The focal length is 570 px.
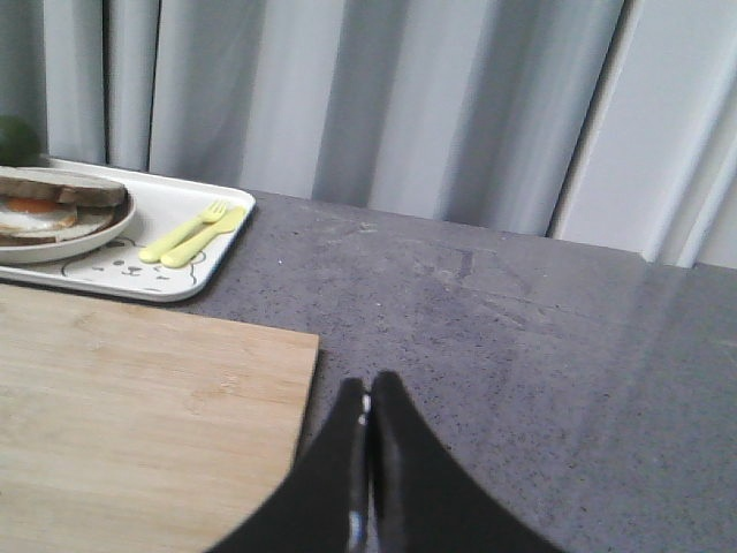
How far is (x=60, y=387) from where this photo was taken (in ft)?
1.17

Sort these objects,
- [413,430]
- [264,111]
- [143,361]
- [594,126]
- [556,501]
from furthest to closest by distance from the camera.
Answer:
[264,111], [594,126], [143,361], [556,501], [413,430]

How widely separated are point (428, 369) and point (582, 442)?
12.4cm

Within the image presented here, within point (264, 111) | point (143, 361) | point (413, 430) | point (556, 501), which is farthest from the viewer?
point (264, 111)

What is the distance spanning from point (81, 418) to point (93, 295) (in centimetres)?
16.7

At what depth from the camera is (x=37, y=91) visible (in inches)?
29.51

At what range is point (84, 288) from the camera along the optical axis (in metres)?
0.48

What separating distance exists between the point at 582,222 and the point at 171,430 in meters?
0.60

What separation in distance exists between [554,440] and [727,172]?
46.6 cm

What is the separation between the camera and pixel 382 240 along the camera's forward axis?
0.68 metres

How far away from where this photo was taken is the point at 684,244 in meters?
0.74

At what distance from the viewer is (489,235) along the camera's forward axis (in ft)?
2.45

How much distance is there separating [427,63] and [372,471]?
0.67 meters

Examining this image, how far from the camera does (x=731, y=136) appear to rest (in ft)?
2.20

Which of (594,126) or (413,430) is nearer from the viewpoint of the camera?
(413,430)

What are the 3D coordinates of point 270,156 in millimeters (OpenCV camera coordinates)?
(-130, -146, 776)

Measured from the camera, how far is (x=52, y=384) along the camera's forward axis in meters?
0.36

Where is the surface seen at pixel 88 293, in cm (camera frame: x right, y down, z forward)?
(-23.3, 2.5, 48.0)

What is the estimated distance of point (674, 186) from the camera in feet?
2.33

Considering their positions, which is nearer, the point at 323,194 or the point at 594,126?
the point at 594,126

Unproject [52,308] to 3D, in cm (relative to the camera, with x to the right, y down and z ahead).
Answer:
(-23.5, 3.4, 42.9)

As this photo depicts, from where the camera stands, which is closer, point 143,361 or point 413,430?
point 413,430

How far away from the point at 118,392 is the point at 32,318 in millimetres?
108
